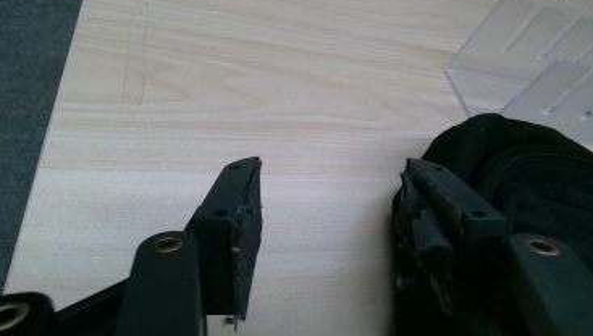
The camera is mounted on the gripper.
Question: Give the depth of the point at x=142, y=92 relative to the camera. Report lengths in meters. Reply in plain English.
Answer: Looking through the camera, the point at x=142, y=92 is about 0.186 m away.

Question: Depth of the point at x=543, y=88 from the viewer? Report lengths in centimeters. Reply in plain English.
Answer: The z-distance from the camera to the point at x=543, y=88 is 22.9 cm.

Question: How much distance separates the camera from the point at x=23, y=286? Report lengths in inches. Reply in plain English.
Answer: Looking through the camera, the point at x=23, y=286 is about 4.9 in away.

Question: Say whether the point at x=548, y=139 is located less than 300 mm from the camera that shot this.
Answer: Yes

